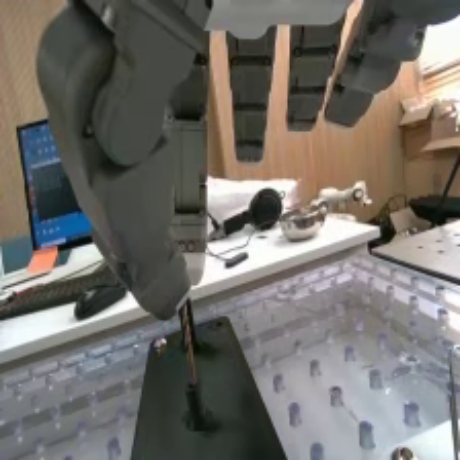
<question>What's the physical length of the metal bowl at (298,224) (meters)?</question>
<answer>0.117 meters</answer>
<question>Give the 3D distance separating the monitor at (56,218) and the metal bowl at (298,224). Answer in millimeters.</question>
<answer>747 millimeters</answer>
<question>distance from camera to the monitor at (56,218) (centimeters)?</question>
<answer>88.6 centimeters</answer>
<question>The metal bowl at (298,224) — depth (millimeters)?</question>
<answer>695 millimeters</answer>
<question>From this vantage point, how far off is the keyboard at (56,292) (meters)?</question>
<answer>0.739 meters</answer>
